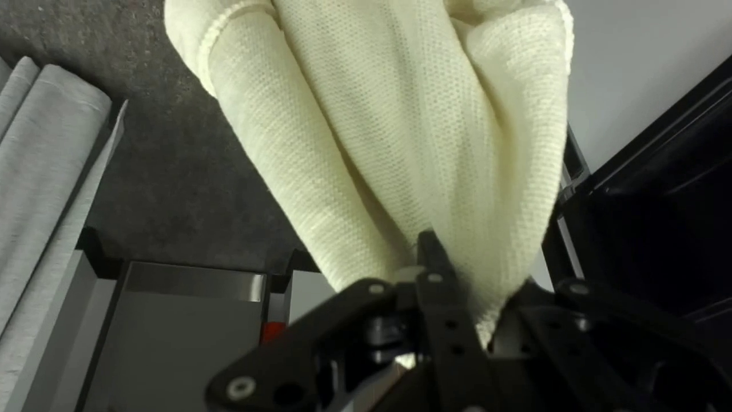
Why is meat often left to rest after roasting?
Resting helps the meat keep more of its juices when it is cut.
The point at pixel (x=412, y=126) from point (x=452, y=260), distance? Roughly is fine. Write numbers in words.
Sixty-one millimetres
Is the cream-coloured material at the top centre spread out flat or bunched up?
It is bunched up, with folds gathering toward the gripper.
What's the distance from my viewpoint to point (x=283, y=345)? Roughly is fine. Write numbers in words.
Ninety-eight millimetres
What depth would a depth sensor at the camera report for the point at pixel (x=412, y=126)? Roughly is fine. Write numbers in words.
One hundred eighty-one millimetres
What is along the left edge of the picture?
It is a light grey piece of fabric with folds in it.
If you measured straight from point (x=60, y=22) to point (x=395, y=392) with a ruler, what would you get? Roughly is fine. Write numbers in words.
One thousand eight hundred forty-three millimetres
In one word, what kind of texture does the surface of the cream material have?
Knitted
